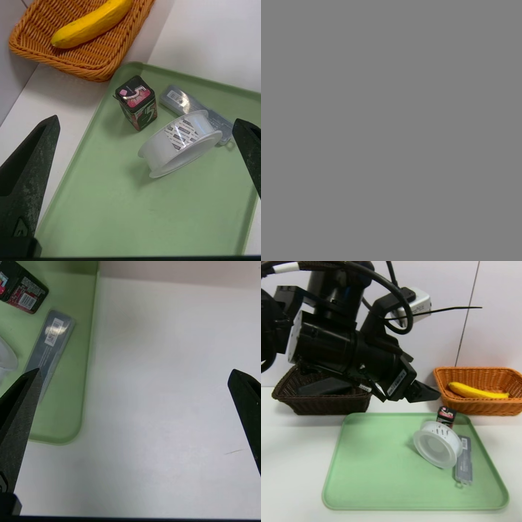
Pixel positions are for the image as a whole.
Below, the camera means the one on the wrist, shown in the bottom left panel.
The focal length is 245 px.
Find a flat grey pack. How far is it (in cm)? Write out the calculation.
Position in the image: (51, 345)
Endpoints: (32, 350), (58, 361)
Size in the image = sqrt((58 - 32)**2 + (361 - 350)**2) = 28 px
True size ~ 3.6 cm
Depth = focal length * true size / size in the image = 245 * 3.6 / 28 = 31.5 cm
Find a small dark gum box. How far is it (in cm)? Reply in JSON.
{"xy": [10, 282], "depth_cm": 24.4}
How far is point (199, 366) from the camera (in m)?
0.31
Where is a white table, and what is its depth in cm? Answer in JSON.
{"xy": [190, 345], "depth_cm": 31.1}
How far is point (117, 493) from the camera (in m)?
0.33
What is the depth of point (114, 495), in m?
0.34
